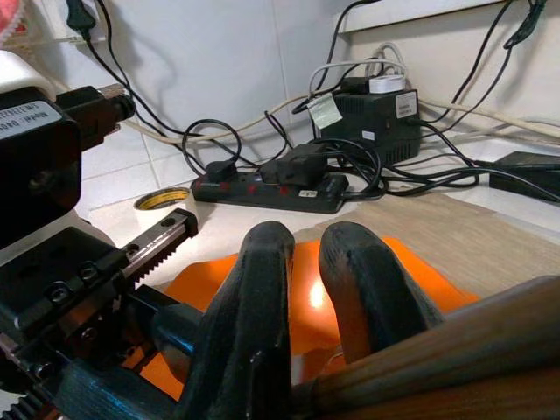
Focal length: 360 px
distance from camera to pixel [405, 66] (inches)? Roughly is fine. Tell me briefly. In camera coordinates, pixel [405, 66] has a depth of 23 in.
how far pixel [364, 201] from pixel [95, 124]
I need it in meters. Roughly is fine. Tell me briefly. The vector from pixel [364, 201] to pixel [95, 124] has a length of 0.36 m.
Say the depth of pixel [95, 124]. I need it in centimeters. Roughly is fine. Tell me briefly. Pixel [95, 124] sits 15 cm from the camera.
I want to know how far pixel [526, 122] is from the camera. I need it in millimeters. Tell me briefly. Pixel [526, 122] has a depth from the camera of 422 mm.
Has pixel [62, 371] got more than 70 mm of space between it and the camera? yep
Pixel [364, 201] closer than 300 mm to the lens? nope
